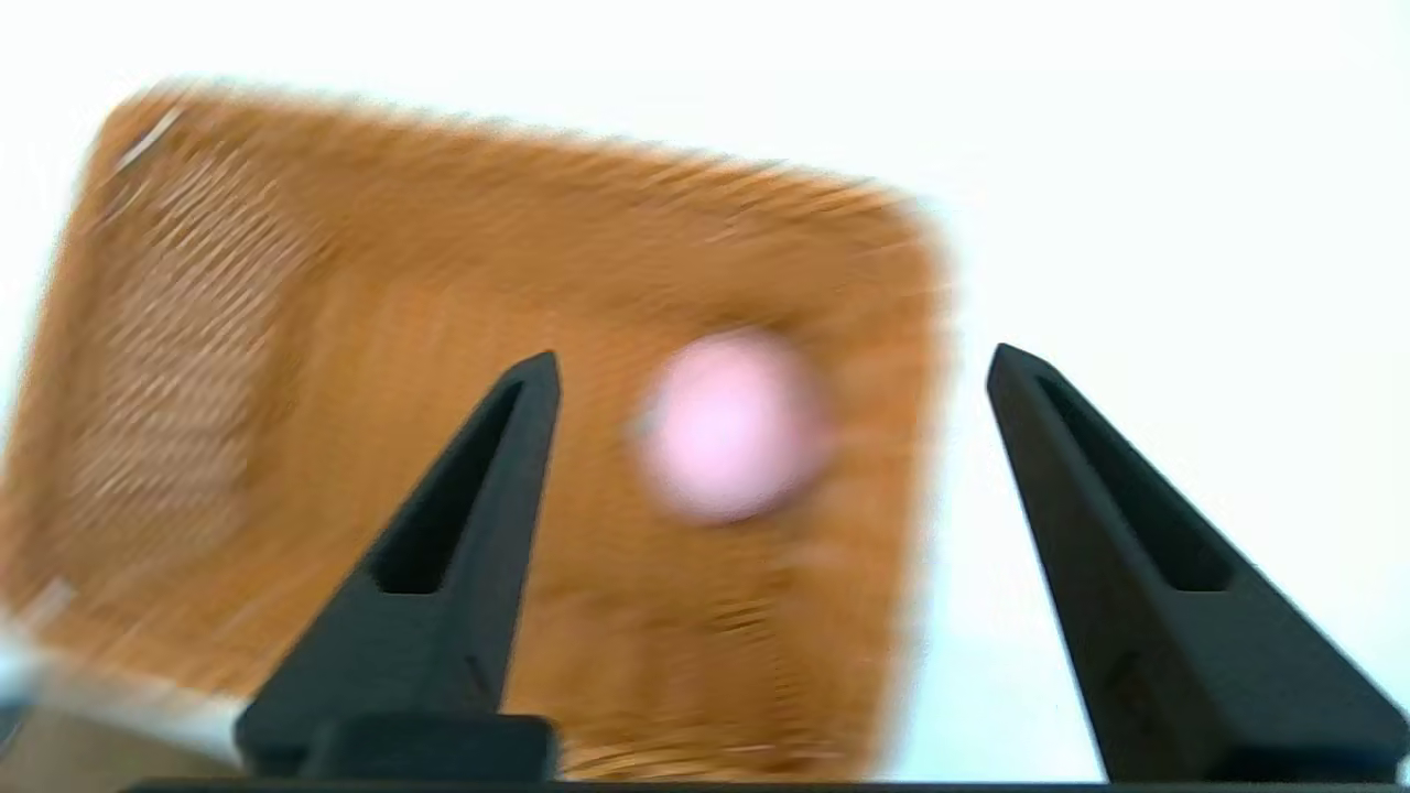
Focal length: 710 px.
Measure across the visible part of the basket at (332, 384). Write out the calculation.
True span: about 30.5 cm
Opposite edges: (25, 374), (916, 509)
Span in pixels = sqrt((916 - 25)^2 + (509 - 374)^2) = 901 px
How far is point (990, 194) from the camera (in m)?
0.319
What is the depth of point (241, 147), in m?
0.277
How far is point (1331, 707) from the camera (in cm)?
6.8
